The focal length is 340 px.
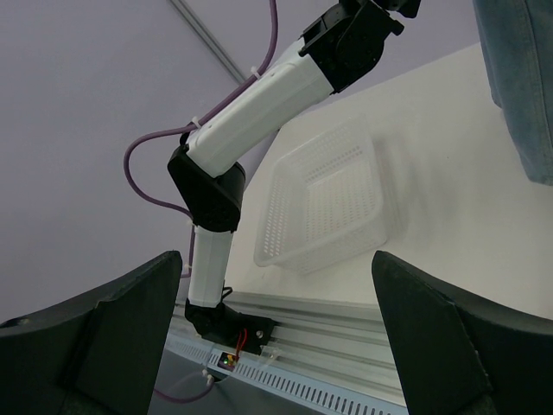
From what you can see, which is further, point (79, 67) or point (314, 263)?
point (79, 67)

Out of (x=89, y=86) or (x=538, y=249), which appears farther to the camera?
(x=89, y=86)

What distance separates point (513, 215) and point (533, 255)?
0.241ft

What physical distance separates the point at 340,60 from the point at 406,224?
368 millimetres

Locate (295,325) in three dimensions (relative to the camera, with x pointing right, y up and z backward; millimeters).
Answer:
(28, -209, -620)

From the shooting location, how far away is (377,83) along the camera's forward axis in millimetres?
1008

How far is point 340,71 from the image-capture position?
0.339 meters

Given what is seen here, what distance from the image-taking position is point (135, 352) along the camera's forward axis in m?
0.100

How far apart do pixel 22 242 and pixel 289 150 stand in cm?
75.4

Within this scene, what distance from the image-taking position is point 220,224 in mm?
472

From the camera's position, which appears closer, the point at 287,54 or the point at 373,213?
the point at 287,54

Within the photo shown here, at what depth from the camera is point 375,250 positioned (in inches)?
24.17

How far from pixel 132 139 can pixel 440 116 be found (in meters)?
0.766

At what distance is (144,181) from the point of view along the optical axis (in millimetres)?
916

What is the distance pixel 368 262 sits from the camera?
607 mm

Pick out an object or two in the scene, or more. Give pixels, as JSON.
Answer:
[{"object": "clear plastic basket", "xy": [324, 203]}]

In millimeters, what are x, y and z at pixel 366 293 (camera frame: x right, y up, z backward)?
(145, -138, -566)

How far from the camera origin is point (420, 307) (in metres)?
0.099
